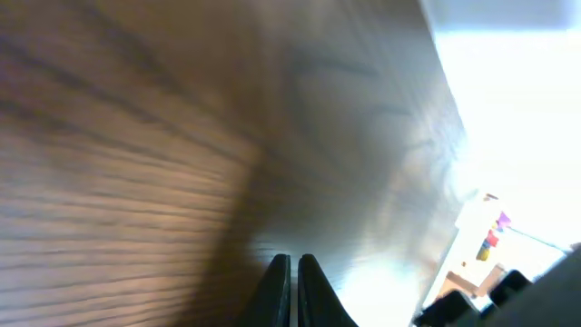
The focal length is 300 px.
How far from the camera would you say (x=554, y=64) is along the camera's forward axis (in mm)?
284

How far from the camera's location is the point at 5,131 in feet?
0.260

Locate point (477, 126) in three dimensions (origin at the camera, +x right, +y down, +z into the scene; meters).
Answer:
(0.311, -0.062, 0.495)

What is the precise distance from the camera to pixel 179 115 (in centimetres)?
11.4

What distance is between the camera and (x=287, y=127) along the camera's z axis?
16.2 cm

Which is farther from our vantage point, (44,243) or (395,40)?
(395,40)

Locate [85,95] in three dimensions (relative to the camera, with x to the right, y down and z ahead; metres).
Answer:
(-0.064, -0.021, 0.090)

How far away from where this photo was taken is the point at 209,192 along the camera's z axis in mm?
139

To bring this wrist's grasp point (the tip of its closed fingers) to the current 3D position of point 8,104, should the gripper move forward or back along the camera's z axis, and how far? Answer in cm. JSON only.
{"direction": "back", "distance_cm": 1.7}

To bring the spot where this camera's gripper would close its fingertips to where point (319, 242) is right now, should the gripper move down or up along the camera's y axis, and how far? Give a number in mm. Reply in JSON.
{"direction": "down", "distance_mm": 30}

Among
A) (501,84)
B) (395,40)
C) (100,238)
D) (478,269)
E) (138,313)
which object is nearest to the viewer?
(100,238)

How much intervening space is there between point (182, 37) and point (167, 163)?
0.157ft

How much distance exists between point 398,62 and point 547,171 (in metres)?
0.610

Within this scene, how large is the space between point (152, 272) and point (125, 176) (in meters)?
0.050

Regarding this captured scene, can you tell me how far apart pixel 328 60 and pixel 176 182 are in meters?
0.105

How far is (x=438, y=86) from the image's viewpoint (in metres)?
0.316

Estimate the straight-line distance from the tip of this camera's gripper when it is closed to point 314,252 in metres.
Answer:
0.153

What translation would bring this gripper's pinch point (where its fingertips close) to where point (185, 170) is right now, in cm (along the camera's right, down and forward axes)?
(-4.5, -3.1, 3.0)

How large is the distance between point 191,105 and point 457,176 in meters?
0.590

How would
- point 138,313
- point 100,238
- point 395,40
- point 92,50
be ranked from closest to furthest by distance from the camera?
1. point 92,50
2. point 100,238
3. point 138,313
4. point 395,40

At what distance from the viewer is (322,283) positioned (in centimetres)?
7.2

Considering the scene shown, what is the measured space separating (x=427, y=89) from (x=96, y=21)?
28.6cm

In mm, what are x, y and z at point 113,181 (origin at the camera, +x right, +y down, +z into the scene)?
(-64, 6, 105)

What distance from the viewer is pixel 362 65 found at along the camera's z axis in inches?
7.66

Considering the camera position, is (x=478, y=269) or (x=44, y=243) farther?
(x=478, y=269)

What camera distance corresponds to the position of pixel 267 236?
18.6 cm
